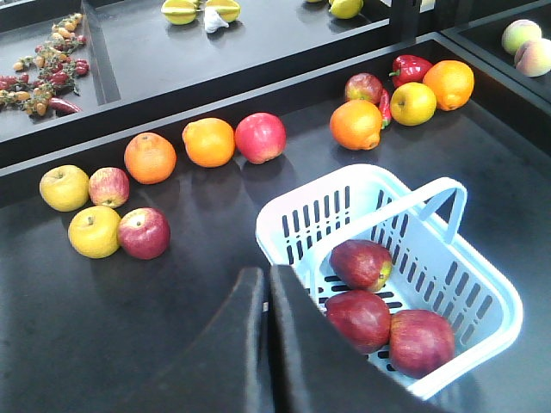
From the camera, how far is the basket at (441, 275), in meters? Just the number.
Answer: 0.515
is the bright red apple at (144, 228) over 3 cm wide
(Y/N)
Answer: Y
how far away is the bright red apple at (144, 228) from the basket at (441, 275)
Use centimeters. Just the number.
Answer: 41.9
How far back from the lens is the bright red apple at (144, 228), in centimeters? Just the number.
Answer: 64.8
